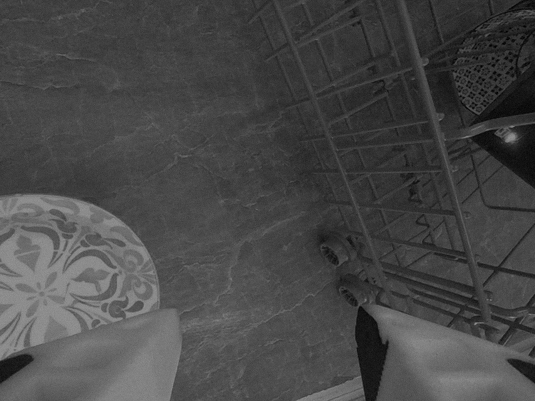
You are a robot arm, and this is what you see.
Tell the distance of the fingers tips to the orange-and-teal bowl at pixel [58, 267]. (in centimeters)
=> Approximately 17.1cm.
